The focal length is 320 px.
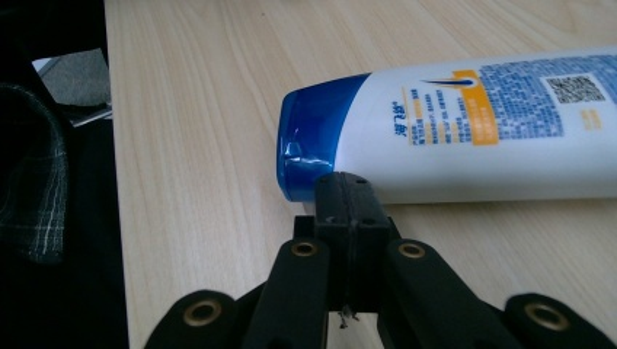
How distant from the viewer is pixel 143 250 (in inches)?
5.44

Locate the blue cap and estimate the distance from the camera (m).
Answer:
(313,138), 0.118 m

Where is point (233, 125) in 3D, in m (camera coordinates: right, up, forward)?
(-0.038, 0.025, 0.162)

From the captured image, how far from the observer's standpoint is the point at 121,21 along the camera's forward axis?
0.731 ft

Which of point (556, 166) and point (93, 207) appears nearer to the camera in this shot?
point (556, 166)

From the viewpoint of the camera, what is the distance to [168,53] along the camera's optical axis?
7.79 inches

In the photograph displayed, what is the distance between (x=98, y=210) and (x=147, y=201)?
9.8 cm

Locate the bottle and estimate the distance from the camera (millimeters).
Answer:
(467, 122), 106 millimeters

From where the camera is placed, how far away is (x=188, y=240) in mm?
137

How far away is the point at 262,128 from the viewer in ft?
0.518

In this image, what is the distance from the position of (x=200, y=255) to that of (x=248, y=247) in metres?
0.021

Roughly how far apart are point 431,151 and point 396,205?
30 mm

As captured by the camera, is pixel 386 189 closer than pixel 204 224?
Yes

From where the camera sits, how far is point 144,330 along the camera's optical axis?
0.122 metres

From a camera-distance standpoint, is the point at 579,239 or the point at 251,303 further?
the point at 579,239

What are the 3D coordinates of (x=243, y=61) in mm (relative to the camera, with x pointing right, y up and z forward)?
(-37, 65, 182)

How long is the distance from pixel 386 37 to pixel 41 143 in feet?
0.836

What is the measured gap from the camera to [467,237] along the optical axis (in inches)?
4.66

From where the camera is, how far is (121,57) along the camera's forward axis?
20.4cm
